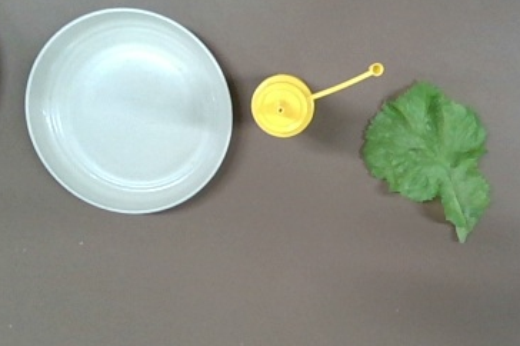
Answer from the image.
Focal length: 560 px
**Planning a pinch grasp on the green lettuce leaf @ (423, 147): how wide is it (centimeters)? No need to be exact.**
14 cm

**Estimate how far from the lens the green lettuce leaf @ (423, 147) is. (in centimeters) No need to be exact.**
56 cm

